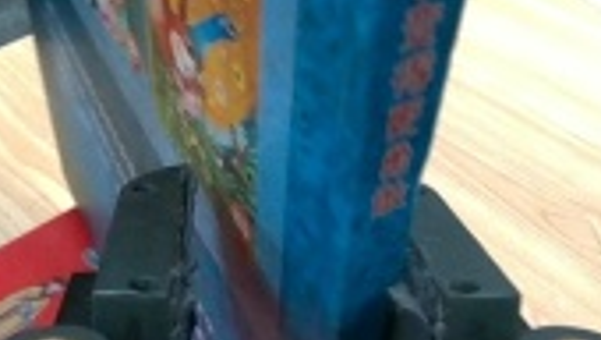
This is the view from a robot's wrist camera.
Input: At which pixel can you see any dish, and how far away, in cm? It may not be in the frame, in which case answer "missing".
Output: missing
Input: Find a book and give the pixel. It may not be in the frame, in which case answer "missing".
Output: (238,23)
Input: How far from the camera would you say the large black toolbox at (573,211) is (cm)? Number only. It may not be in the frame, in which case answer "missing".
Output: missing
